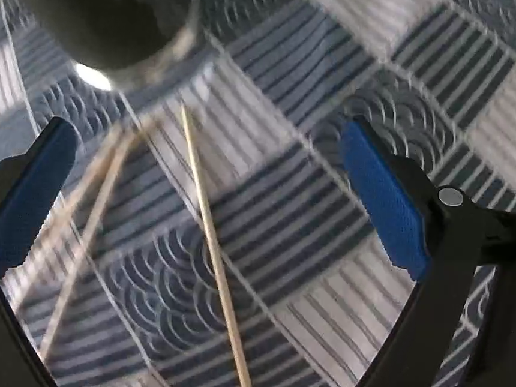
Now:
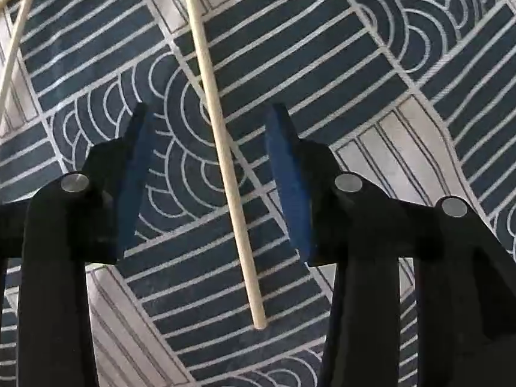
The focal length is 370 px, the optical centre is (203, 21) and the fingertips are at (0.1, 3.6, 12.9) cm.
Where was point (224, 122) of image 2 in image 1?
[227, 272]
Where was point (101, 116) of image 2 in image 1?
[143, 267]
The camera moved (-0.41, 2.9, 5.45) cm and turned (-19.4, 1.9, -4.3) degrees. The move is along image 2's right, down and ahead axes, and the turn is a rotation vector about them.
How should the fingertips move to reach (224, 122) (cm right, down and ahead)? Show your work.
In image 1: (227, 272)
Lens distortion: too large to triangulate
Depth by eye: about 14.5 cm
Right of the camera: about 0.9 cm
Down from the camera: about 4.1 cm
From the fingertips = (right, down, depth) - fingertips = (0.9, 4.1, 14.5) - (0.1, 3.6, 12.9) = (0.8, 0.5, 1.6) cm
Would the fingertips close on that exact spot? maybe
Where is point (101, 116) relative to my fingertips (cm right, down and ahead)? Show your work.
In image 1: (143, 267)
Lens distortion: too large to triangulate
Depth by eye: about 15.7 cm
Right of the camera: about -4.6 cm
Down from the camera: about 4.2 cm
From the fingertips = (right, down, depth) - fingertips = (-4.6, 4.2, 15.7) - (0.1, 3.6, 12.9) = (-4.7, 0.6, 2.8) cm
Would the fingertips close on that exact spot? no
